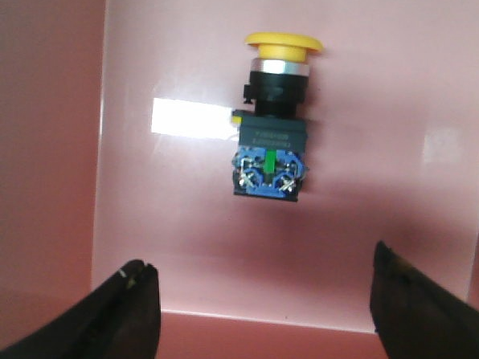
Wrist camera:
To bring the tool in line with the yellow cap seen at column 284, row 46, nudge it right.
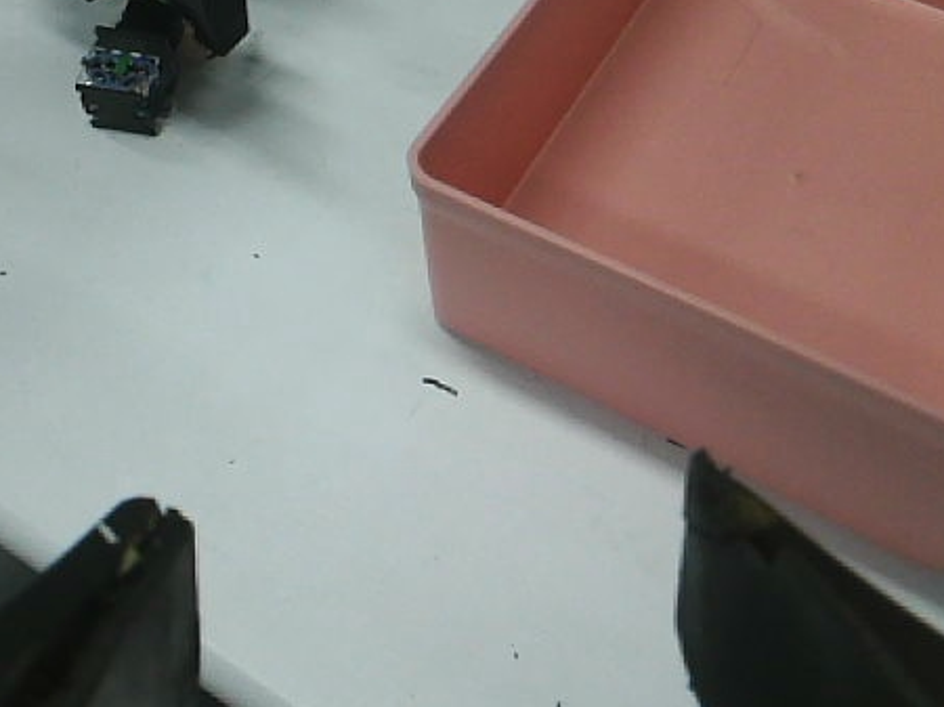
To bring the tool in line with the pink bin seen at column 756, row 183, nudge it right.
